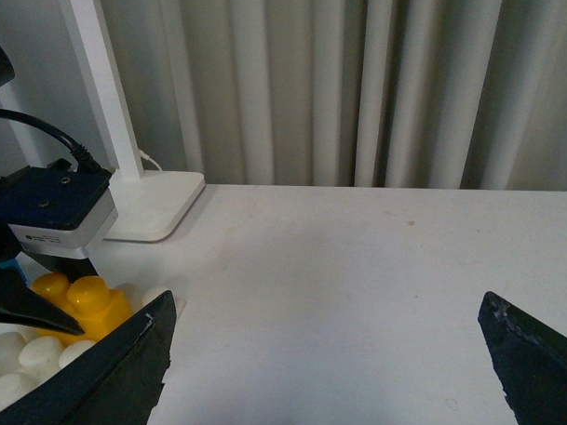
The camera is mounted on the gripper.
the surface at (330, 14) depth (from camera): 45.7 cm
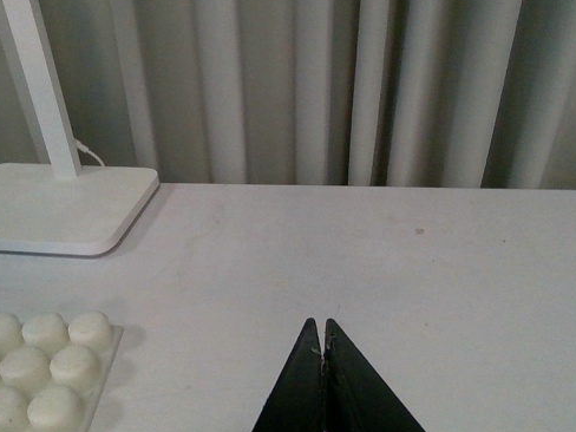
the surface at (353, 65) depth (from camera): 52.7 cm
